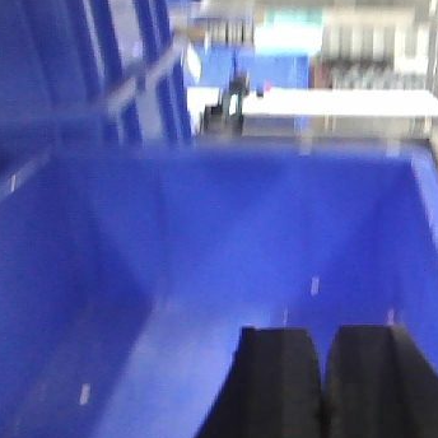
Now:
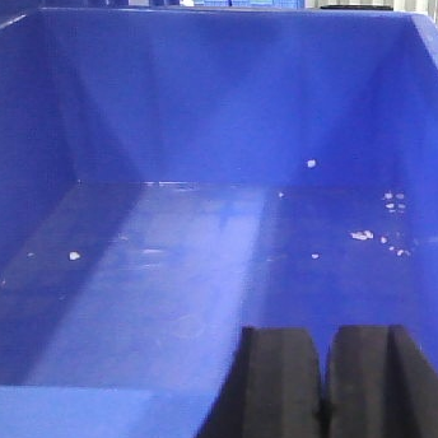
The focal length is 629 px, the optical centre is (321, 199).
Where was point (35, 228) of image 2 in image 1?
[47, 363]
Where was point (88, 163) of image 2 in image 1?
[99, 287]
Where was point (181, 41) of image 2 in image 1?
[190, 177]
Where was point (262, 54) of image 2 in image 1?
[268, 188]
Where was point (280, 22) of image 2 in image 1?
[284, 163]
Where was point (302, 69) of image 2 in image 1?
[305, 201]
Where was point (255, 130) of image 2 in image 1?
[260, 256]
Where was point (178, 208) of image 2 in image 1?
[186, 335]
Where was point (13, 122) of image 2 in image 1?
[30, 266]
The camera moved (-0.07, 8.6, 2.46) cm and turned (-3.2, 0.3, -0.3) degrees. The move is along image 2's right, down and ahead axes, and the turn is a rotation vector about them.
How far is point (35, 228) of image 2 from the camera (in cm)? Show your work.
Match in image 1: (47, 363)
Lens distortion: small
Corrected for the turn = (47, 363) rotated by (3.2, -0.3, 0.3) degrees = (46, 325)
Disparity in y = 325 - 228 = 97 px
Pixels from centre = 325 - 199 = 126 px
Depth = (focal length * move down - pixels from centre * move ahead) / disparity = (629 * 8.6 - 126 * 2.46) / 97 = (5409.4 - 309.96) / 97 = 5099.44 / 97 = 52.6 cm
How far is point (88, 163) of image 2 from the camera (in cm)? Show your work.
Match in image 1: (99, 287)
Lens distortion: small
Corrected for the turn = (99, 287) rotated by (3.2, -0.3, 0.3) degrees = (96, 250)
Disparity in y = 250 - 163 = 87 px
Pixels from centre = 250 - 199 = 51 px
Depth = (focal length * move down - pixels from centre * move ahead) / disparity = (629 * 8.6 - 51 * 2.46) / 87 = (5409.4 - 125.46) / 87 = 5283.94 / 87 = 60.7 cm
